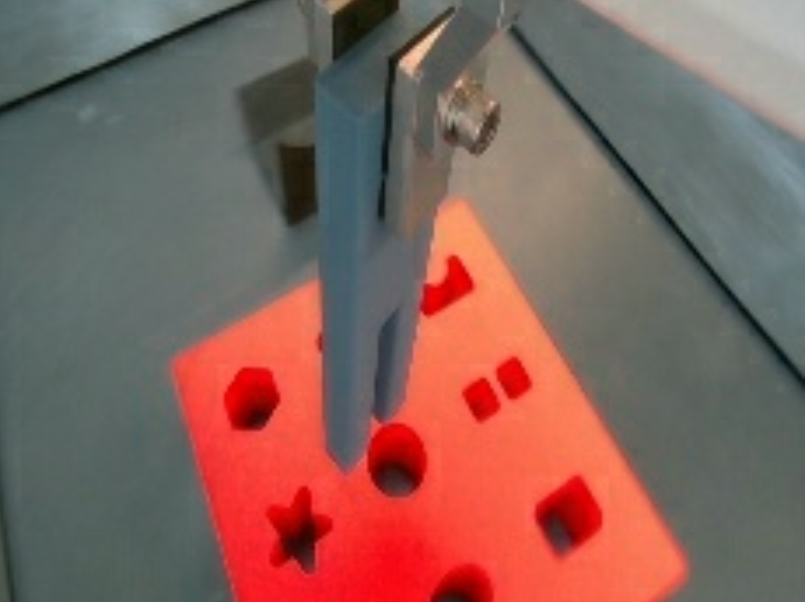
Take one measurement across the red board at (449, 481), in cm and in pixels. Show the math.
Real span ≈ 22.7 cm
Edge pixels: (238, 600), (589, 403)
Apparent span = √((589 − 238)² + (600 − 403)²) = 403 px
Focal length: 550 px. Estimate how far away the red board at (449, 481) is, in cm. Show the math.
Depth = focal length × real span / apparent span = 550 × 22.7 / 403 = 31.0 cm
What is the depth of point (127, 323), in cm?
42.9
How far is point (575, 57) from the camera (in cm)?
52.8
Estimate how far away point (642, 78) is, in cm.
48.2
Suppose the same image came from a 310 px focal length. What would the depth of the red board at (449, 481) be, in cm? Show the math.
Depth = focal length × real span / apparent span = 310 × 22.7 / 403 = 17.5 cm
